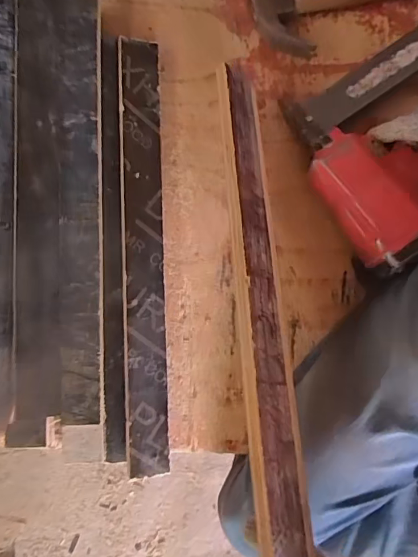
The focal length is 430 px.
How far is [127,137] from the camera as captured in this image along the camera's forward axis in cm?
49.3

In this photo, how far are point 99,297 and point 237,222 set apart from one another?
0.629ft

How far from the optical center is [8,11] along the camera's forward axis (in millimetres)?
472

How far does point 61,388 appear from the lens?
477 mm

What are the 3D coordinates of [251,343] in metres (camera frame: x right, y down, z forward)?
(0.036, 0.054, 0.363)

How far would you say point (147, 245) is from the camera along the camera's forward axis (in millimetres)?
496

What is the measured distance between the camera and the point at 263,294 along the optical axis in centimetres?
39.3

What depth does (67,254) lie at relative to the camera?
47.9cm

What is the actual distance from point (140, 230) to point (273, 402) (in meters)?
0.245

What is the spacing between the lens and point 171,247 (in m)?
0.519

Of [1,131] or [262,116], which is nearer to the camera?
[1,131]

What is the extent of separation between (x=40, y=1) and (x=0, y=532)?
4.072 ft

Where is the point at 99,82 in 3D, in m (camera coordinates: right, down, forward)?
(-0.130, -0.232, 0.497)

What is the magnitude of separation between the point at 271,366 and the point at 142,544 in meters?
1.021

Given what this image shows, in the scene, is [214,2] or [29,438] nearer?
[29,438]

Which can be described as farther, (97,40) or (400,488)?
(97,40)

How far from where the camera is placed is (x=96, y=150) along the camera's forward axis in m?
0.490

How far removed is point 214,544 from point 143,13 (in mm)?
1207

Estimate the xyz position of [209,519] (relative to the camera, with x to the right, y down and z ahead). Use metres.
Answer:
(0.001, 0.638, 1.154)

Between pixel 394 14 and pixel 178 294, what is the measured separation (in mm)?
452

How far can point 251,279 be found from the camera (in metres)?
0.380
